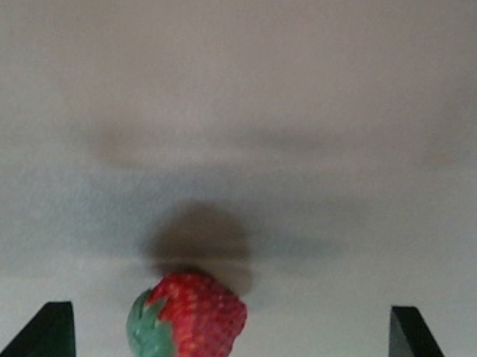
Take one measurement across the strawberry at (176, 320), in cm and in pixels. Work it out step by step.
Real span ≈ 3.4 cm
Endpoints: (140, 294), (226, 356)
Span in the image = sqrt((226 - 140)^2 + (356 - 294)^2) = 106 px
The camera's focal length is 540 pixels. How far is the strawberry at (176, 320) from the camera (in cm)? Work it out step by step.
Depth = focal length * real span / span in the image = 540 * 3.4 / 106 = 17.3 cm
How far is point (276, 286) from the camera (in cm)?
18.5
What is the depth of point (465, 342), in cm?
21.3
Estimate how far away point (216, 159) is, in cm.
14.4
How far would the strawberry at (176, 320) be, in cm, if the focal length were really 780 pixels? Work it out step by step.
Depth = focal length * real span / span in the image = 780 * 3.4 / 106 = 25.0 cm
